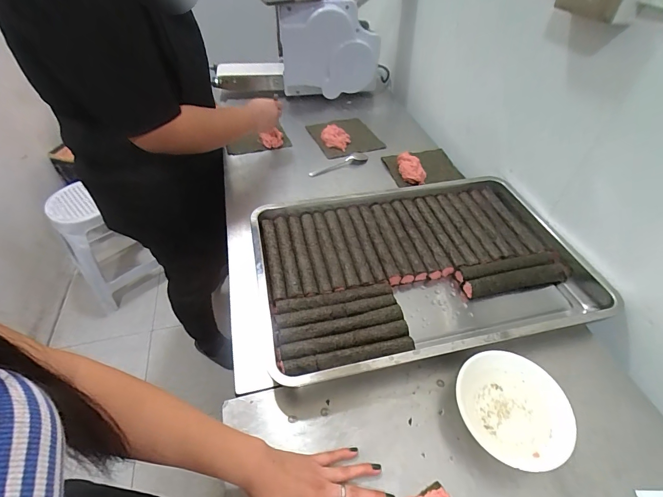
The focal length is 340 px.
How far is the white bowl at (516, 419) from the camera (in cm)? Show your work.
Edge pixels: (513, 352), (513, 468)
Real span ≈ 16.0 cm
Span in pixels = 468 − 352 = 116 px
Distance from the camera = focal length × real span / span in pixels = 340 × 16.0 / 116 = 46.9 cm
